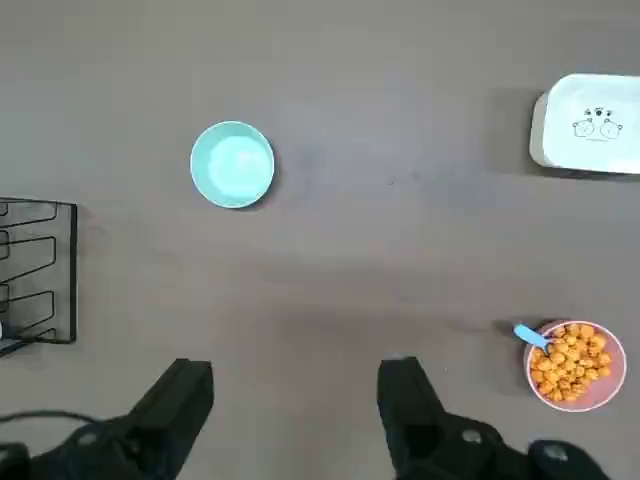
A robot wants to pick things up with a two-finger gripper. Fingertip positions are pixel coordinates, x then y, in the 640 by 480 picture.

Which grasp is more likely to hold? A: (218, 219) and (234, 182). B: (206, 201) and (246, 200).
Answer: A

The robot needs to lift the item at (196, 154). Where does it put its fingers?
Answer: [[243, 142], [249, 119]]

